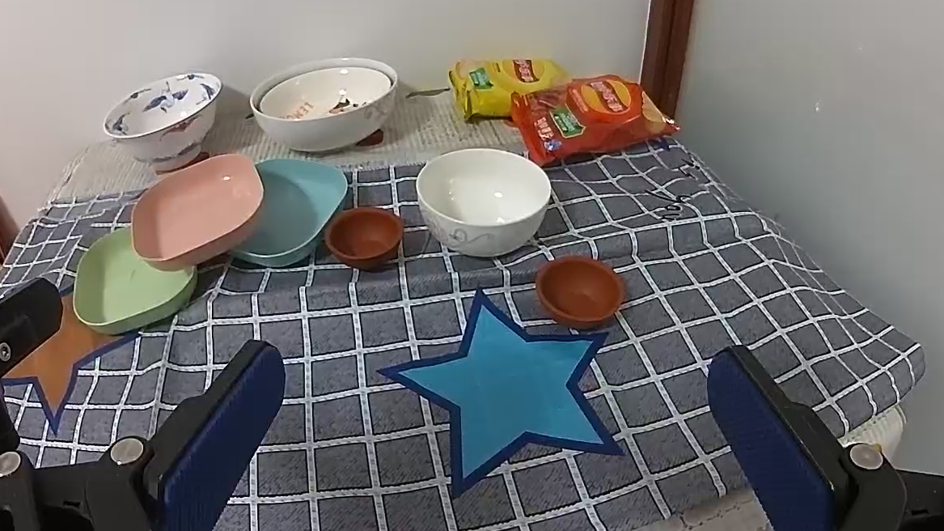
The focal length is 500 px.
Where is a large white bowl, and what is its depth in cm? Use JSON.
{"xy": [323, 102], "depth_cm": 67.5}
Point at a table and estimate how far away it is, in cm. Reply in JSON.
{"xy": [730, 284], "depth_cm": 42.8}
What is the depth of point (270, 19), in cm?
63.2
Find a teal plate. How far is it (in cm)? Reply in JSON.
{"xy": [298, 203], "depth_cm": 51.2}
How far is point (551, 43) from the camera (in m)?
0.773
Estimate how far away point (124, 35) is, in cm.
56.4
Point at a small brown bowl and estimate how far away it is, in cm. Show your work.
Location: (364, 237)
Edge pixels: (323, 237), (402, 237)
Size in the image = 402 - 323 = 79 px
Physical size ≈ 7.4 cm
Distance from the camera = focal length · physical size / size in the image = 500 · 7.4 / 79 = 46.8 cm
